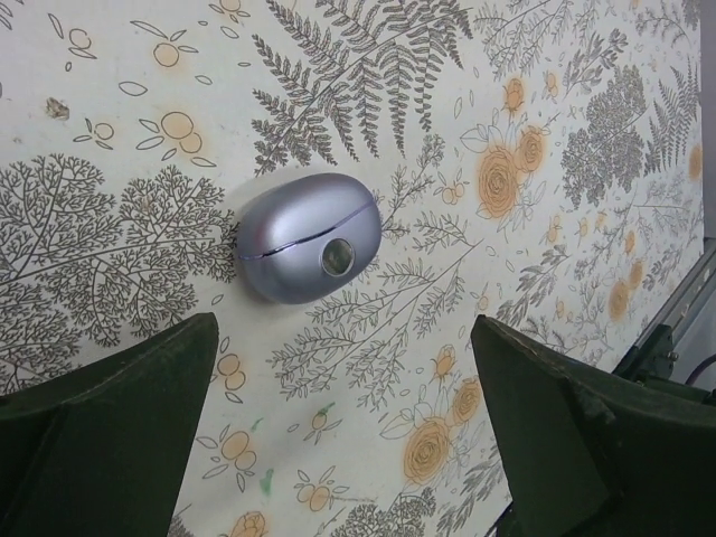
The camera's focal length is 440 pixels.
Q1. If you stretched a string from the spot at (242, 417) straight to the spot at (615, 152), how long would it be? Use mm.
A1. About 366 millimeters.

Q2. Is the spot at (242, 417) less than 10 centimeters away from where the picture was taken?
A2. No.

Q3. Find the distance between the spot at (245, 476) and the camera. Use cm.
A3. About 19.4 centimeters.

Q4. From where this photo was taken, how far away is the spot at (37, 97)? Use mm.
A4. About 134 millimeters.

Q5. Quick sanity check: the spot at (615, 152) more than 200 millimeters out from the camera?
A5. Yes.

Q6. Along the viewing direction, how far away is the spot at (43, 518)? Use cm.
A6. About 7.0 centimeters.

